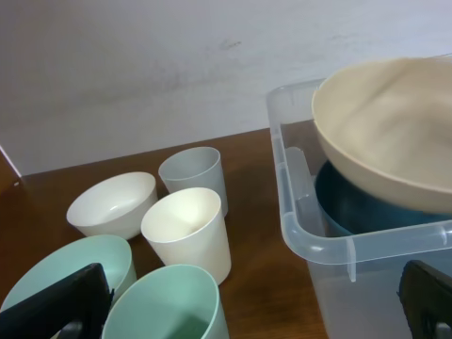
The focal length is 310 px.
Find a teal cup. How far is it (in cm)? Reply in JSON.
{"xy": [168, 309], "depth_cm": 23.7}
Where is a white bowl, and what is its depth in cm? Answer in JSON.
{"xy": [107, 211], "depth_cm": 44.9}
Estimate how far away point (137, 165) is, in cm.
62.6
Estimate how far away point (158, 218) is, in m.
0.304
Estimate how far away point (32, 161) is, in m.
0.692
